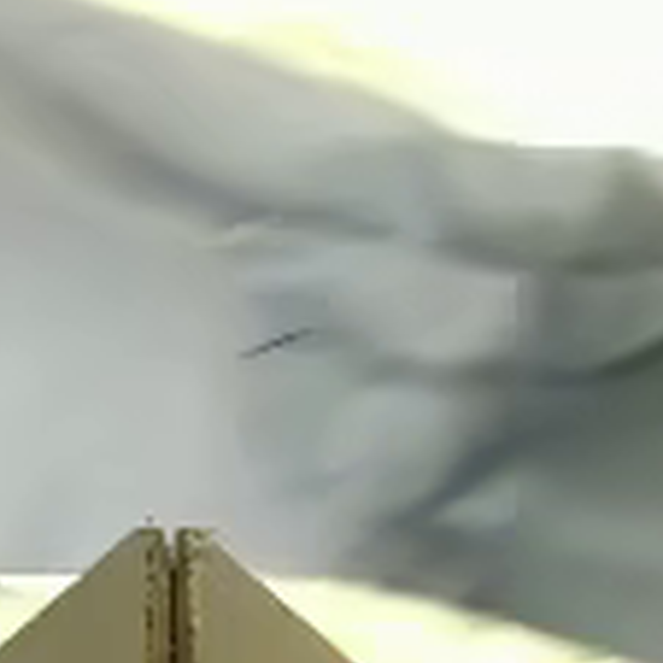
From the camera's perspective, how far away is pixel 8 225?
0.372m

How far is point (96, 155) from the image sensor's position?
1.272 feet

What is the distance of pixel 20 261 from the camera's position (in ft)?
1.239

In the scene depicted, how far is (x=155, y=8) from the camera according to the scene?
0.391 m

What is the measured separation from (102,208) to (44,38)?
52 mm

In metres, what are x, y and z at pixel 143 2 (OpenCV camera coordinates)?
(-0.052, -0.091, 0.388)

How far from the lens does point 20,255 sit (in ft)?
1.238

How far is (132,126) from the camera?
394 millimetres

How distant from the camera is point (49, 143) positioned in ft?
1.233

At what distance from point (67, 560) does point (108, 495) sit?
0.023 meters

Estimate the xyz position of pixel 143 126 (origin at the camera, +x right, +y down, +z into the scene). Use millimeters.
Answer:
(-53, -58, 397)

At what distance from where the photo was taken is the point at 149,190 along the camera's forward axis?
404 millimetres

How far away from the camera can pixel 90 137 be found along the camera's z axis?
15.16 inches

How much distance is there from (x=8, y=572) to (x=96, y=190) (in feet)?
0.367

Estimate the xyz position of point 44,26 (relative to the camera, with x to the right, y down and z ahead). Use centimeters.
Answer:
(-7.5, -8.0, 36.6)

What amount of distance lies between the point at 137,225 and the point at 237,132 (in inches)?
1.73
